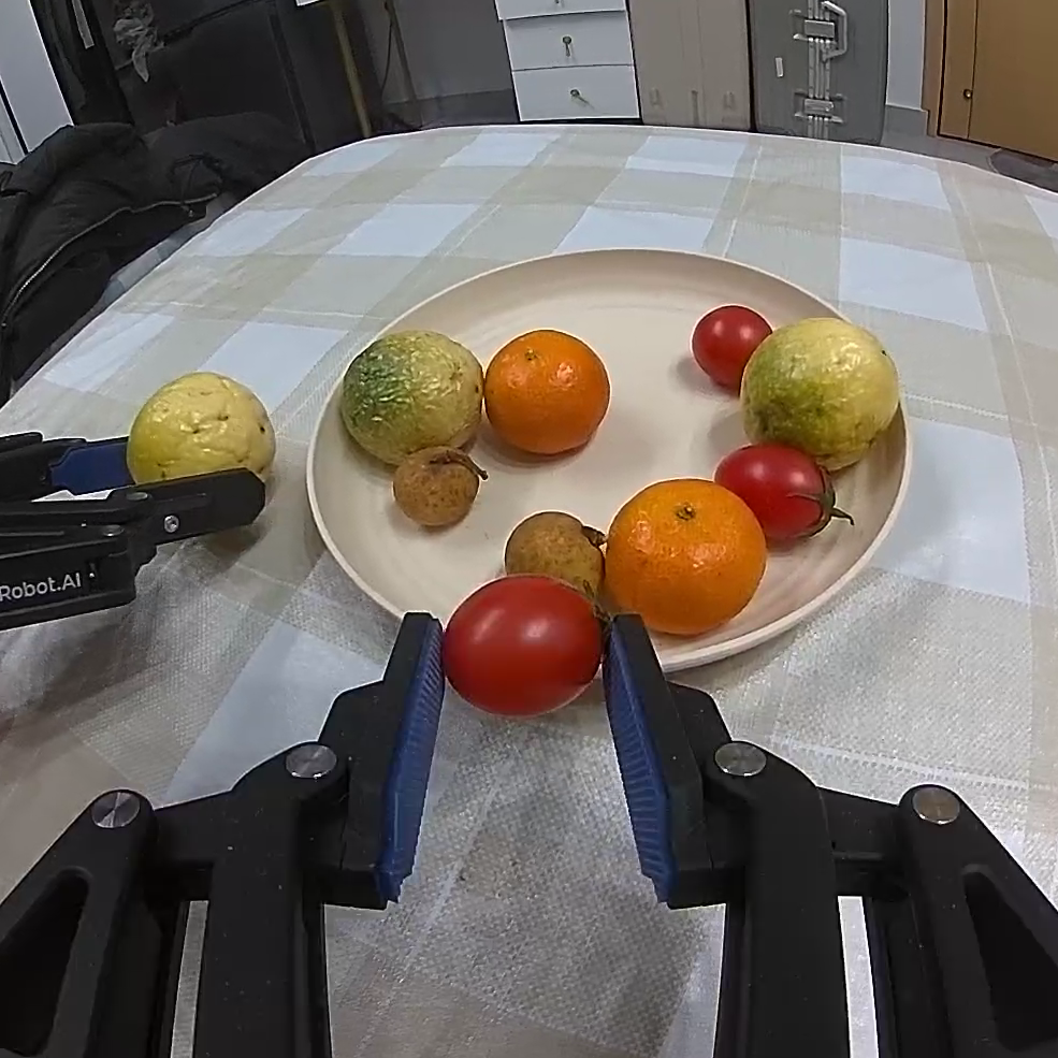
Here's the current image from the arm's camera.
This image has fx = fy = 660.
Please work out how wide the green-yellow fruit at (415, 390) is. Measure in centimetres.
5.1 cm.
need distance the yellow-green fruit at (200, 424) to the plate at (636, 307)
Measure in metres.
0.188 m.
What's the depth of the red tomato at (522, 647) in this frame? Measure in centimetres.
11.5 cm.
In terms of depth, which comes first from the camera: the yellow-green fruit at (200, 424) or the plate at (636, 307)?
The yellow-green fruit.
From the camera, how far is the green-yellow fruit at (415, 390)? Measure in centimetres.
21.3 cm.
